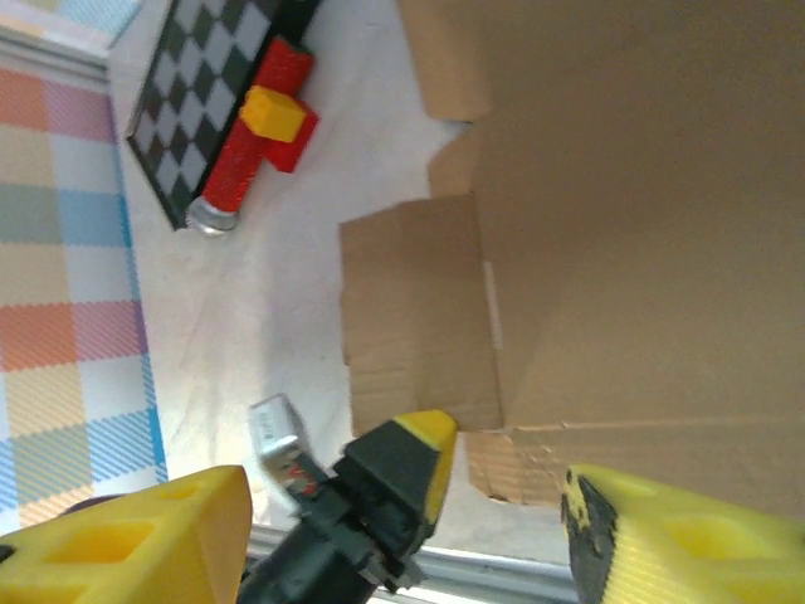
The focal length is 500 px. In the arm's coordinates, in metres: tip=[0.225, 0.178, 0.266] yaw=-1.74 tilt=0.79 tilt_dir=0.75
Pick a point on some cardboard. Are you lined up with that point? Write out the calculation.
Cardboard: at (627, 164)
Where the gripper would land, going straight down: (661, 364)
Offset right in the picture ~ -0.017 m
Offset up in the picture ~ 0.111 m
Picture right, in the arm's axes = (cos(yaw), sin(yaw)) = (cos(-1.74), sin(-1.74)) = (-0.168, -0.986)
Picture up, in the arm's axes = (-sin(yaw), cos(yaw)) = (0.986, -0.168)
Move = offset right * picture right + offset up * picture up = -0.017 * (-0.168, -0.986) + 0.111 * (0.986, -0.168) = (0.112, -0.002) m
Goal = tip + move = (0.225, 0.178) + (0.112, -0.002) = (0.337, 0.176) m
Distance to move = sqrt(0.112**2 + (-0.002)**2) = 0.112 m
Lined up (within 0.02 m)? 0.112 >= 0.02, so no
